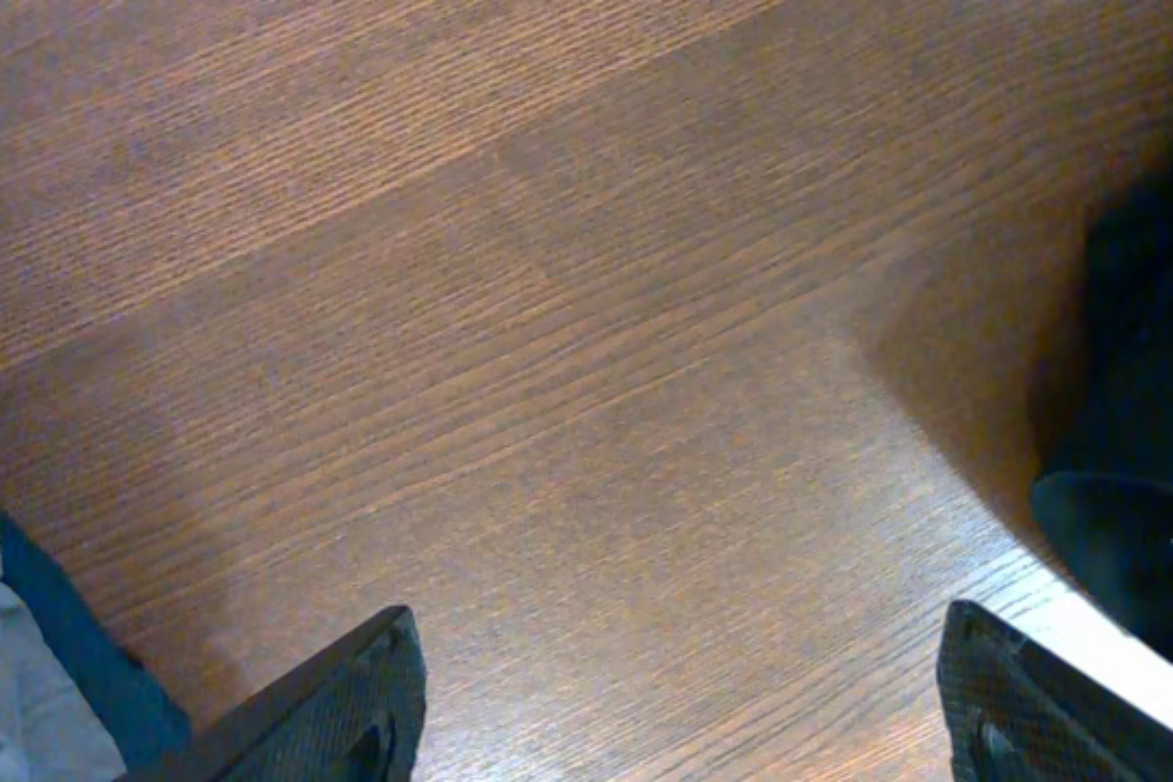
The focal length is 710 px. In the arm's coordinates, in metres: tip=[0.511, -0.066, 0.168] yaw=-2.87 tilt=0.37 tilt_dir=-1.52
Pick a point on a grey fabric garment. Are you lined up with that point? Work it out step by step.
Grey fabric garment: at (48, 739)
Where the gripper would land: (645, 436)
Error right in the image ≈ -0.177 m
Error up in the image ≈ -0.081 m
Image right, in the arm's axes = (cos(yaw), sin(yaw)) = (cos(-2.87), sin(-2.87)) = (-0.963, -0.268)
Image up, in the arm's axes = (-sin(yaw), cos(yaw)) = (0.268, -0.963)
Move = error right * image right + error up * image up = -0.177 * (-0.963, -0.268) + (-0.081) * (0.268, -0.963) = (0.149, 0.125) m
New position = tip + move = (0.511, -0.066) + (0.149, 0.125) = (0.660, 0.059) m
Length of the move = sqrt(0.149^2 + 0.125^2) = 0.194 m
Lined up (within 0.02 m)? 0.194 >= 0.02, so no
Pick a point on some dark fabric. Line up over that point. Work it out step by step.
Dark fabric: at (146, 724)
Where the gripper would land: (645, 436)
Error right in the image ≈ -0.172 m
Error up in the image ≈ -0.097 m
Image right, in the arm's axes = (cos(yaw), sin(yaw)) = (cos(-2.87), sin(-2.87)) = (-0.963, -0.268)
Image up, in the arm's axes = (-sin(yaw), cos(yaw)) = (0.268, -0.963)
Move = error right * image right + error up * image up = -0.172 * (-0.963, -0.268) + (-0.097) * (0.268, -0.963) = (0.140, 0.140) m
New position = tip + move = (0.511, -0.066) + (0.140, 0.140) = (0.651, 0.074) m
Length of the move = sqrt(0.140^2 + 0.140^2) = 0.198 m
Lined up already (within 0.02 m)? 0.198 >= 0.02, so no
